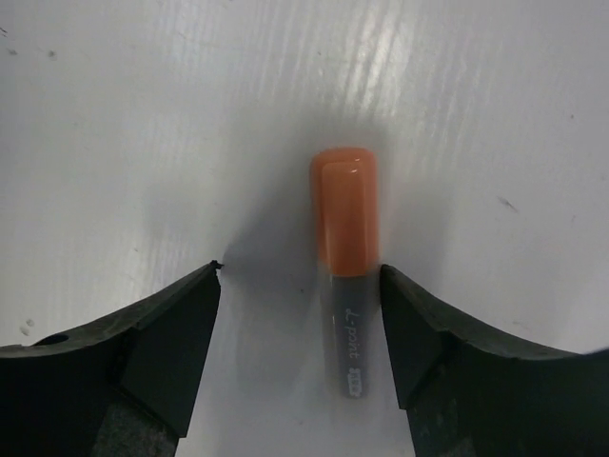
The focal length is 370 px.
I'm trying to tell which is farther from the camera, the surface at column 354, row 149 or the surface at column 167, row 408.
surface at column 354, row 149

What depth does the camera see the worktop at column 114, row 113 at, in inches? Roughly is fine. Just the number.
6

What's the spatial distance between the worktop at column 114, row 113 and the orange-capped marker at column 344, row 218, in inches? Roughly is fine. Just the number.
4

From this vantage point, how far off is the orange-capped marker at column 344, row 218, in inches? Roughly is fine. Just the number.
5

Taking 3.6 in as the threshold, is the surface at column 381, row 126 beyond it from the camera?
yes

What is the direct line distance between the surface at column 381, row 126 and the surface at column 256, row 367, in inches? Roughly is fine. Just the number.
4

